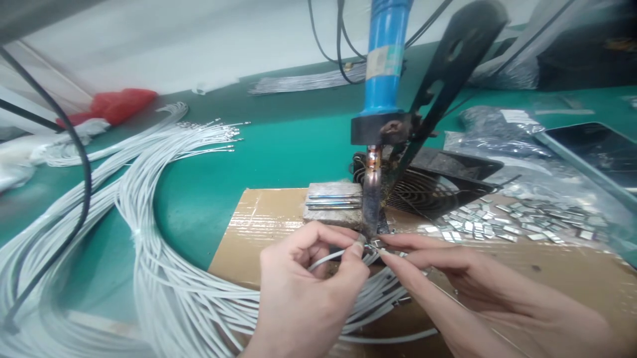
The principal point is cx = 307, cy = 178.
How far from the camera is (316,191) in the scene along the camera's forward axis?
221 mm

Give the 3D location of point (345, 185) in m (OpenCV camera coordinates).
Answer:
(0.053, 0.012, 0.219)

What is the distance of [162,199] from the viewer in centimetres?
36.4

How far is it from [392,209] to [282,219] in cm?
17.4

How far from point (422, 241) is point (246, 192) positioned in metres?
0.291

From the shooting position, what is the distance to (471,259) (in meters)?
0.097

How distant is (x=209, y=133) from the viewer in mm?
498

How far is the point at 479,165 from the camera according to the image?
142mm

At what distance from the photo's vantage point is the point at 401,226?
0.718 ft

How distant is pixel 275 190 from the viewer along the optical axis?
0.307 meters

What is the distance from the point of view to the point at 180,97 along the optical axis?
821 mm

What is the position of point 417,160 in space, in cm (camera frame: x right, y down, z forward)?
(10.4, -2.3, 15.0)

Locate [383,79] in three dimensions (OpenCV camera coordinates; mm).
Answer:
(40, -70, 83)

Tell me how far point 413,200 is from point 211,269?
30.9 cm

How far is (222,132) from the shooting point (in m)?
0.494
